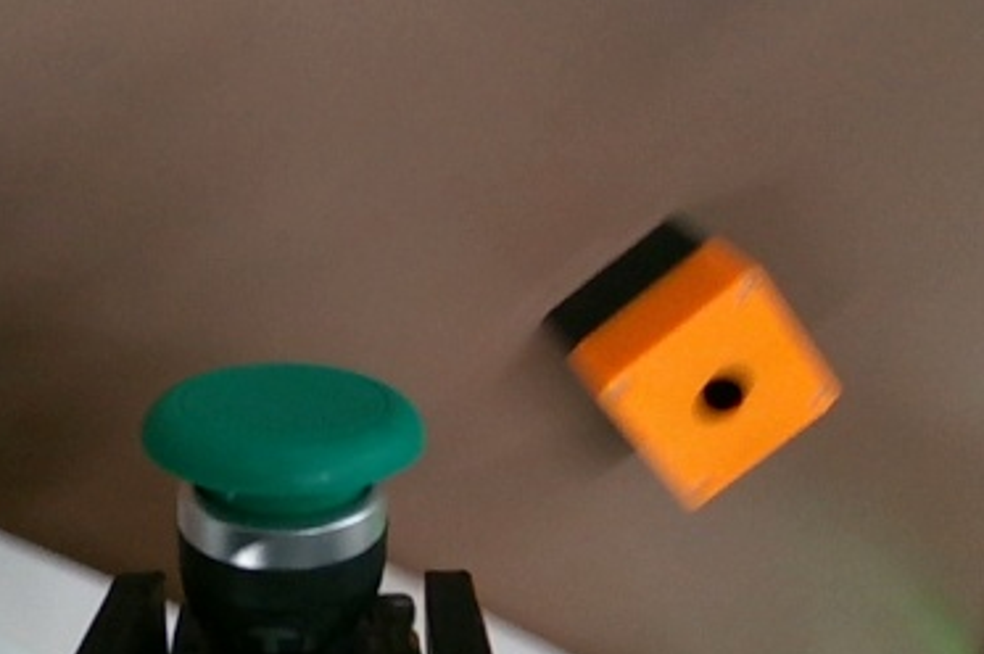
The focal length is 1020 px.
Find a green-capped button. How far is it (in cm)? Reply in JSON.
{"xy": [280, 439], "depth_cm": 13.2}
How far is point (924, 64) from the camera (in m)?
0.425
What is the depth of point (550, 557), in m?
0.488
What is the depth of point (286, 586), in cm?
12.9
